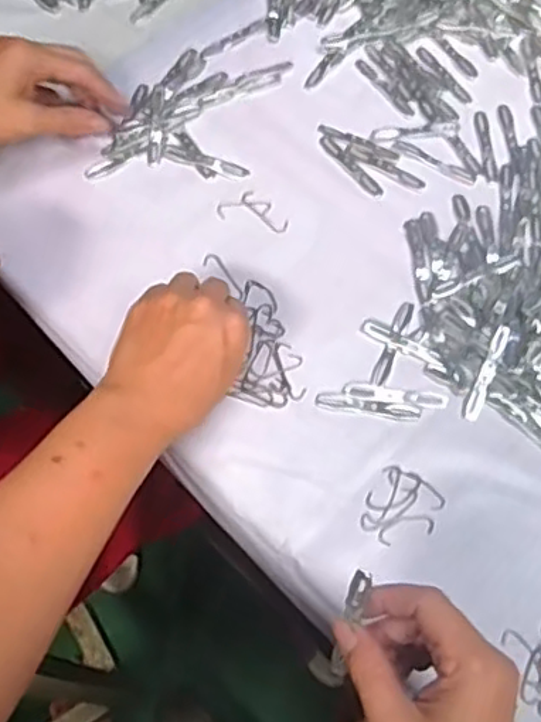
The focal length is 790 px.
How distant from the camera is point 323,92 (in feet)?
2.116

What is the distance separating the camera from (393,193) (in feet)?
1.968

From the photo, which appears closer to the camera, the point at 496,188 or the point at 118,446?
the point at 118,446

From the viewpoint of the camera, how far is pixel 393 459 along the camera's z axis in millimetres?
513

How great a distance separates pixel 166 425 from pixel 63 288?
0.189 meters

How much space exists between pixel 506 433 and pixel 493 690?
0.720 feet

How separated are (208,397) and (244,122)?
273 mm

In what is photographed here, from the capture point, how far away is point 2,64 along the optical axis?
548mm

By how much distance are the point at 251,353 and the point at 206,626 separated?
2.492 feet

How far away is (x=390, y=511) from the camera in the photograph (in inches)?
19.62

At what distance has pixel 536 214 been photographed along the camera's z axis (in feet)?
1.914

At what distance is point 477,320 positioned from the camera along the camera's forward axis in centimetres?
54.5

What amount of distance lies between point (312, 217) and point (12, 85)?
0.225 m

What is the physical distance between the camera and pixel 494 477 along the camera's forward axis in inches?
19.82

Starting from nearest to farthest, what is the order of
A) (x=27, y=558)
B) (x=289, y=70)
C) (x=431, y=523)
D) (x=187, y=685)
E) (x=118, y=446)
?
(x=27, y=558) < (x=118, y=446) < (x=431, y=523) < (x=289, y=70) < (x=187, y=685)

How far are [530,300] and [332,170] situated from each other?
0.183m

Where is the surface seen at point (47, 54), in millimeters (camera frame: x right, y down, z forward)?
(-154, -214, 569)

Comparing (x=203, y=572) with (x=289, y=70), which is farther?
(x=203, y=572)

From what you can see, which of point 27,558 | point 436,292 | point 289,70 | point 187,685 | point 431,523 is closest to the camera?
point 27,558

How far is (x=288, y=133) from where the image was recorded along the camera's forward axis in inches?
24.70

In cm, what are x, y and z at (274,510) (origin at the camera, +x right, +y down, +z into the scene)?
(0.3, 9.6, 50.3)

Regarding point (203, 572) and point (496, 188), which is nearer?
point (496, 188)

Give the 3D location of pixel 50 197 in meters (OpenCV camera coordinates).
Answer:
(-0.166, -0.124, 0.616)
